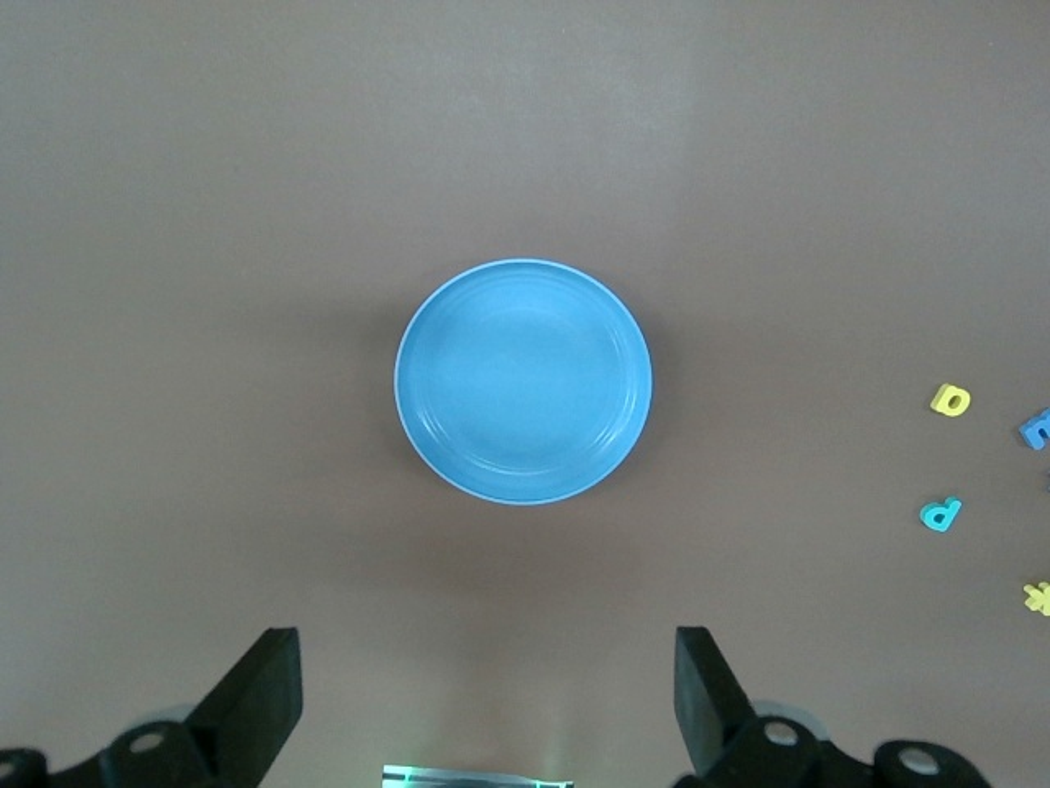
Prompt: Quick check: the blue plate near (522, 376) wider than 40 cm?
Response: No

